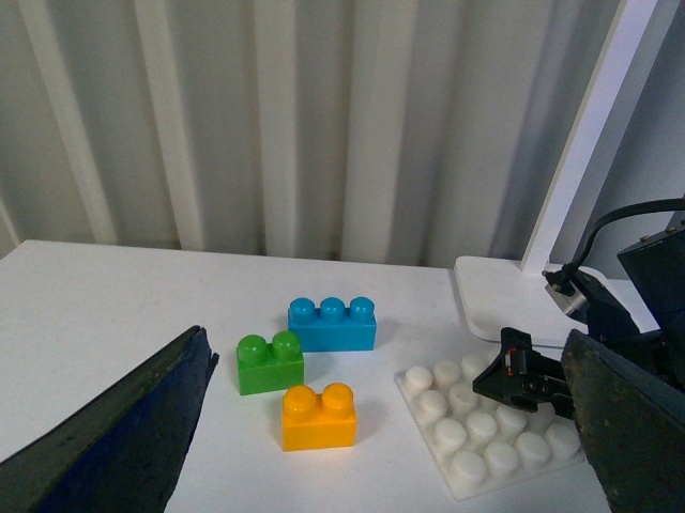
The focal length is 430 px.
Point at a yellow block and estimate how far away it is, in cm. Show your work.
Pixel: (319, 421)
Edges: (283, 418), (355, 414)
Apparent size = √((355 − 283)² + (418 − 414)²) = 72 px
Actual size ≈ 6.1 cm
Distance from the camera = focal length × actual size ÷ apparent size = 430 × 6.1 ÷ 72 = 36.4 cm
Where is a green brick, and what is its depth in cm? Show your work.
Pixel: (270, 368)
Edges: (238, 366), (303, 359)
Apparent size = √((303 − 238)² + (366 − 359)²) = 65 px
Actual size ≈ 6.3 cm
Distance from the camera = focal length × actual size ÷ apparent size = 430 × 6.3 ÷ 65 = 41.7 cm
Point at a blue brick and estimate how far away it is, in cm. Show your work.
Pixel: (332, 326)
Edges: (288, 324), (376, 324)
Apparent size = 376 − 288 = 88 px
Actual size ≈ 9.6 cm
Distance from the camera = focal length × actual size ÷ apparent size = 430 × 9.6 ÷ 88 = 46.9 cm
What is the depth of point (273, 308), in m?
0.556
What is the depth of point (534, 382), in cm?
32.2
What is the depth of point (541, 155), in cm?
63.4
